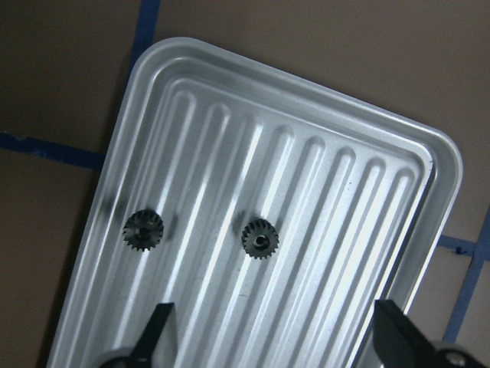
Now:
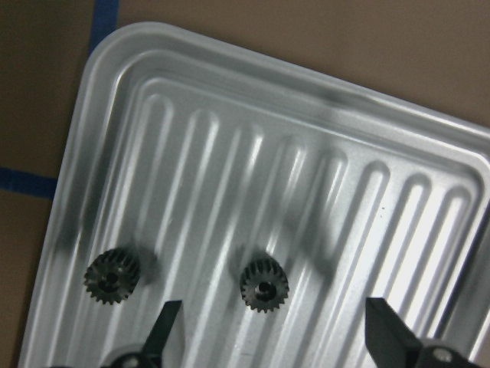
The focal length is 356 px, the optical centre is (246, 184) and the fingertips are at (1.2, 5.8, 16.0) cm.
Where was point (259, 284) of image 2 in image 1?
[256, 237]
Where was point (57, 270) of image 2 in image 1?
[99, 226]
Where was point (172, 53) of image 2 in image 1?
[197, 60]
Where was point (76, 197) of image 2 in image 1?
[117, 168]
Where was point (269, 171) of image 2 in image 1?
[266, 152]
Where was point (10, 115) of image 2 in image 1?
[66, 102]
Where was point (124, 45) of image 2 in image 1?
[162, 53]
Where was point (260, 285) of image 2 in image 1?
[257, 239]
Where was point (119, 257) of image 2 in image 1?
[150, 215]
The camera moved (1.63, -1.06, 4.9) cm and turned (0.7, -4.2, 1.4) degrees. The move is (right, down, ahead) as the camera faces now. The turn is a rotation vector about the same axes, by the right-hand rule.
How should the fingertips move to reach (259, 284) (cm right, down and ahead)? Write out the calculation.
Match in image 1: (256, 237)
Lens distortion: small
With the camera's turn undone = (256, 237) rotated by (-0.7, 4.2, -1.4) degrees = (284, 241)
Parallax in y = 241 - 284 = -43 px
Pixels from centre = 241 - 184 = 57 px
Depth = (focal length * move down - pixels from centre * move ahead) / parallax = (356 * (-1.06) - 57 * 4.9) / (-43) = (-377.36 - 279.3) / (-43) = -656.66 / (-43) = 15.3 cm
Right of the camera = (x - centre x) * depth / focal length = (259 - 246) * 15.3 / 356 = 0.6 cm
Down from the camera = (y - centre y) * depth / focal length = (284 - 184) * 15.3 / 356 = 4.3 cm
Offset = (right, down, depth) - fingertips = (0.6, 4.3, 15.3) - (1.2, 5.8, 16.0) = (-0.6, -1.5, -0.7) cm
Between the fingers? maybe
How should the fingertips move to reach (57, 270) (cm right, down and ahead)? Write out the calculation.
Match in image 1: (99, 226)
Lens distortion: small
With the camera's turn undone = (99, 226) rotated by (-0.7, 4.2, -1.4) degrees = (130, 232)
Parallax in x = 130 - 57 = 73 px
Pixels from centre = 130 - 246 = -116 px
Depth = (focal length * move right - pixels from centre * move ahead) / parallax = (356 * 1.63 - (-116) * 4.9) / 73 = (580.28 - (-568.4)) / 73 = 1148.68 / 73 = 15.7 cm
Right of the camera = (x - centre x) * depth / focal length = (57 - 246) * 15.7 / 356 = -8.3 cm
Down from the camera = (y - centre y) * depth / focal length = (270 - 184) * 15.7 / 356 = 3.8 cm
Offset = (right, down, depth) - fingertips = (-8.3, 3.8, 15.7) - (1.2, 5.8, 16.0) = (-9.5, -2.0, -0.3) cm
Between the fingers? no
